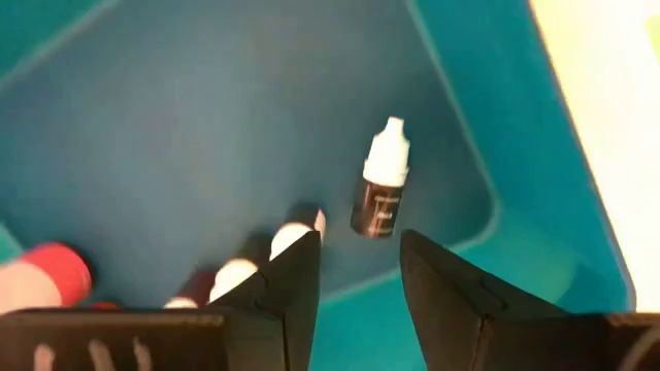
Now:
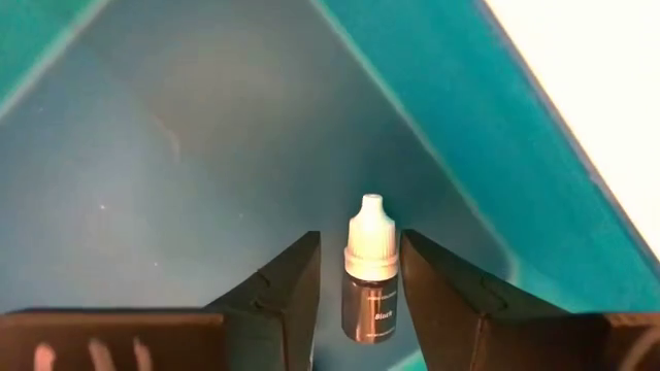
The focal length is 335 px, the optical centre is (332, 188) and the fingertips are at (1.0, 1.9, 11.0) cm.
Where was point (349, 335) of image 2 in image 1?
[355, 230]
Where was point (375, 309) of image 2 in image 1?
[380, 208]
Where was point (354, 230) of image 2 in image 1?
[375, 144]
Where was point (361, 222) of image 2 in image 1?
[381, 138]
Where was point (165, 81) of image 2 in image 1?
out of view
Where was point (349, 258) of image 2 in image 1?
[367, 166]
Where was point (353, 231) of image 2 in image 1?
[373, 145]
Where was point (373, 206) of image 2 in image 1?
[396, 126]
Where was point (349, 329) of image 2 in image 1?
[356, 227]
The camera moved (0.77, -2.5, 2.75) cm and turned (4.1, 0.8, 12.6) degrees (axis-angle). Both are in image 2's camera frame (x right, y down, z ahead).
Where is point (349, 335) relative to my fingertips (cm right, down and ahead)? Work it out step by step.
Same point in image 1: (355, 230)
Lens distortion: small
Without the rotation = (355, 230) rotated by (-4.1, -0.8, -12.6) degrees = (362, 249)
Shift in y = 249 - 335 = -86 px
Pixels from centre = 249 - 188 = 61 px
Depth = (focal length * move down - pixels from centre * move ahead) / shift = (335 * (-2.5) - 61 * 2.75) / (-86) = (-837.5 - 167.75) / (-86) = -1005.25 / (-86) = 11.7 cm
Right of the camera = (x - centre x) * depth / focal length = (349 - 332) * 11.7 / 335 = 0.6 cm
Down from the camera = (y - centre y) * depth / focal length = (335 - 188) * 11.7 / 335 = 5.1 cm
From the fingertips = (right, down, depth) - fingertips = (0.6, 5.1, 11.7) - (1.0, 1.9, 11.0) = (-0.4, 3.2, 0.7) cm
If I closed now, would that point be between the fingertips? no
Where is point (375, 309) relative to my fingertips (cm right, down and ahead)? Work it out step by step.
Same point in image 1: (380, 208)
Lens distortion: small
Without the rotation = (380, 208) rotated by (-4.1, -0.8, -12.6) degrees = (381, 221)
Shift in y = 221 - 309 = -88 px
Pixels from centre = 221 - 188 = 33 px
Depth = (focal length * move down - pixels from centre * move ahead) / shift = (335 * (-2.5) - 33 * 2.75) / (-88) = (-837.5 - 90.75) / (-88) = -928.25 / (-88) = 10.5 cm
Right of the camera = (x - centre x) * depth / focal length = (375 - 332) * 10.5 / 335 = 1.3 cm
Down from the camera = (y - centre y) * depth / focal length = (309 - 188) * 10.5 / 335 = 3.8 cm
From the fingertips = (right, down, depth) - fingertips = (1.3, 3.8, 10.5) - (1.0, 1.9, 11.0) = (0.3, 1.9, -0.5) cm
If I closed now, would that point be between the fingertips? maybe
